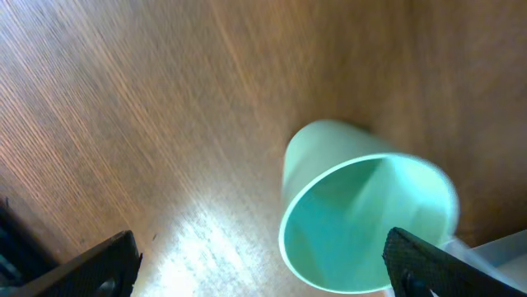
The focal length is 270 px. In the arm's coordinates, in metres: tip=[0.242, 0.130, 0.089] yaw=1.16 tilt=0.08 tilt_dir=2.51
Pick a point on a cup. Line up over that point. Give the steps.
Cup: pixel (363, 189)
Where the gripper would land: (261, 143)
Error right in the image: about 0.068 m
Error up in the image: about -0.024 m
Image right, in the arm's axes = (cos(yaw), sin(yaw)) = (cos(1.16), sin(1.16)) = (0.399, 0.917)
Image up, in the arm's axes = (-sin(yaw), cos(yaw)) = (-0.917, 0.399)
Move = error right * image right + error up * image up = 0.068 * (0.399, 0.917) + (-0.024) * (-0.917, 0.399) = (0.049, 0.053) m
New position = tip + move = (0.242, 0.130) + (0.049, 0.053) = (0.291, 0.183) m
Distance to move = sqrt(0.049^2 + 0.053^2) = 0.072 m
Lined up before the move (within 0.02 m)? 0.072 >= 0.02, so no
